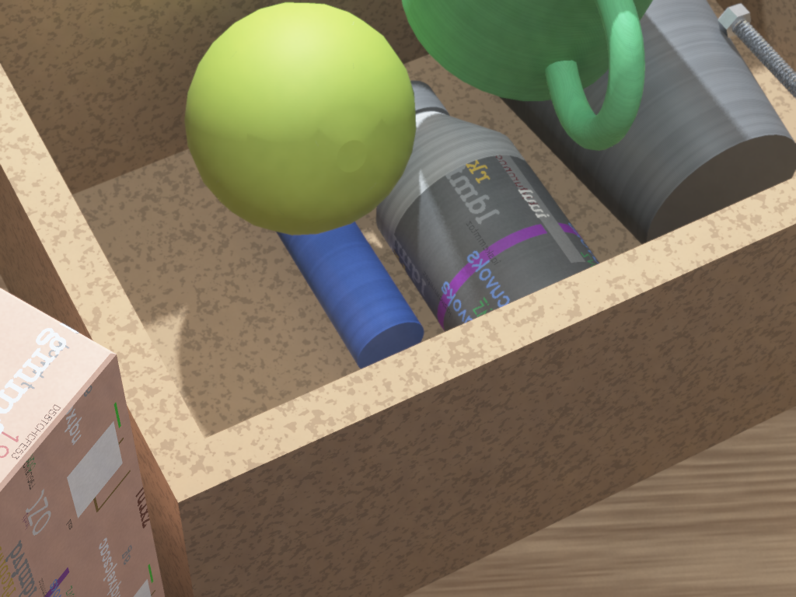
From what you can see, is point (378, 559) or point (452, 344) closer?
point (452, 344)

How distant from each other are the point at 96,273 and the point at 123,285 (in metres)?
0.14

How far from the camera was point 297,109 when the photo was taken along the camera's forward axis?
1.789ft

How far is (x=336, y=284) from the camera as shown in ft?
1.96

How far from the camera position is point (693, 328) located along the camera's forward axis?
0.52 metres

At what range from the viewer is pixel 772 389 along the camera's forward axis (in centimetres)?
58.2

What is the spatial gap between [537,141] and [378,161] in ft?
0.37

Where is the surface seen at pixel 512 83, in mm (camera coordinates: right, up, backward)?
(35, 65, -559)

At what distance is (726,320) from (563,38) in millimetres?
95

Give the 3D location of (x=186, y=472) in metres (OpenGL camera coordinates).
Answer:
(-0.052, -0.043, -0.450)

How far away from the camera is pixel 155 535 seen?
51.4cm

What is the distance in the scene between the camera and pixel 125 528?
0.42 metres

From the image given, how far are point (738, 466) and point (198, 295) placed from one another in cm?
18.7

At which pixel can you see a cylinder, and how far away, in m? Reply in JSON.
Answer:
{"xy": [355, 293], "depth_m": 0.593}

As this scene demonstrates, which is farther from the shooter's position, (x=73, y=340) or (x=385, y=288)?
(x=385, y=288)

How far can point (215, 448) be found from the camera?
17.86 inches

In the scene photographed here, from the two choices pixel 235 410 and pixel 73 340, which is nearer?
pixel 73 340

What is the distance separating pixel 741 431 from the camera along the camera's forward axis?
597mm
